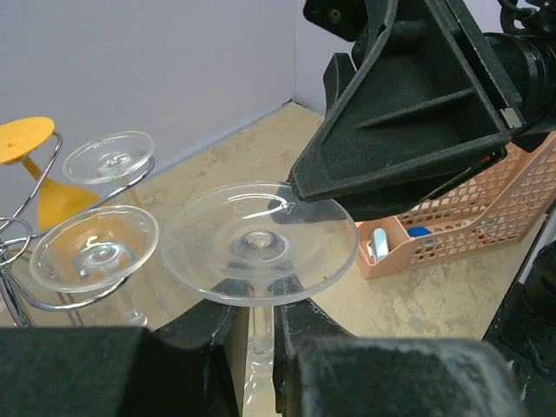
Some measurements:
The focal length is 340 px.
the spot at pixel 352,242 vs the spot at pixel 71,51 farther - The spot at pixel 71,51.
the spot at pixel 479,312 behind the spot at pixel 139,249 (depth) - 34.4 centimeters.
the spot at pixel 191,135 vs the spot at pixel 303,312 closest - The spot at pixel 303,312.
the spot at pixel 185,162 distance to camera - 81.9 centimeters.
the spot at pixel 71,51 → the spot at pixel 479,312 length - 80.4 centimeters.
